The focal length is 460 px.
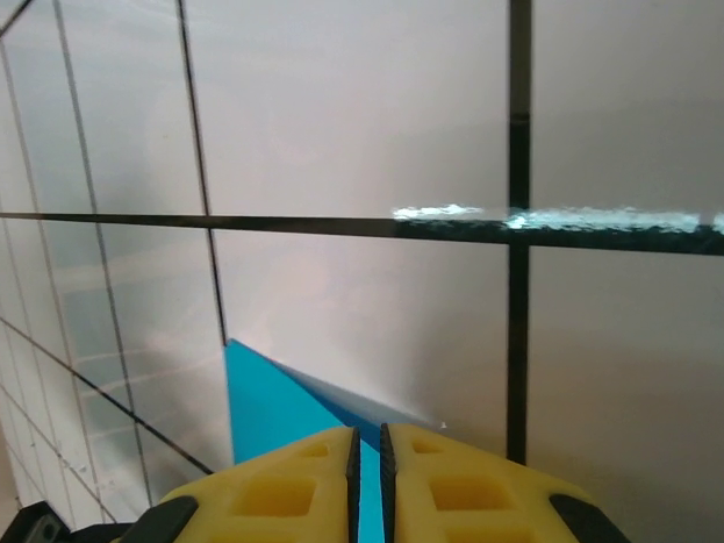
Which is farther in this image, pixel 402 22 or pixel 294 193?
pixel 294 193

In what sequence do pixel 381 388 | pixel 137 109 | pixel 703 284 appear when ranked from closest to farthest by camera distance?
pixel 703 284 < pixel 381 388 < pixel 137 109

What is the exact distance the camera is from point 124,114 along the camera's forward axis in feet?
0.550

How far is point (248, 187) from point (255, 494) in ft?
0.266

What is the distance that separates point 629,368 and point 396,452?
1.52 inches

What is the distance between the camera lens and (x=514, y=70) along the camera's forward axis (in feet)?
0.237

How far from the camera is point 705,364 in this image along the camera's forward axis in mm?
62

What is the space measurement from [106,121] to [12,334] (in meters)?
0.342

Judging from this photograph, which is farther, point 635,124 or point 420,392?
point 420,392

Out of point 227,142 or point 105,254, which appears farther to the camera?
point 105,254

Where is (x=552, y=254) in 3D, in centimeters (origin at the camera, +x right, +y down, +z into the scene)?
(3.1, -0.3, 7.4)

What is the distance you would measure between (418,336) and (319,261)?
0.032m

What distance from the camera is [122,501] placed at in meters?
0.276

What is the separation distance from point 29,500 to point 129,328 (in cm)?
54.0

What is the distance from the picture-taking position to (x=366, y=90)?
9.2 cm

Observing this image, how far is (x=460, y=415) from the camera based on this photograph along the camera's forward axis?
9.2cm

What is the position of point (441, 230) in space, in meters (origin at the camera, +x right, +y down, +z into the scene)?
(0.015, -0.008, 0.087)

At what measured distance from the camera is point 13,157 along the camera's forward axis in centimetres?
28.6

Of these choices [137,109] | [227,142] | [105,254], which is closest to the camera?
[227,142]

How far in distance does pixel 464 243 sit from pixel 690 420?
0.043 m

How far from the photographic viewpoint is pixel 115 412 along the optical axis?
0.249 meters

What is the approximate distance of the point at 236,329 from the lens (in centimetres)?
14.4

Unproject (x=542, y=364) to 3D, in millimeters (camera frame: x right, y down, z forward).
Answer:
(31, 16, 78)
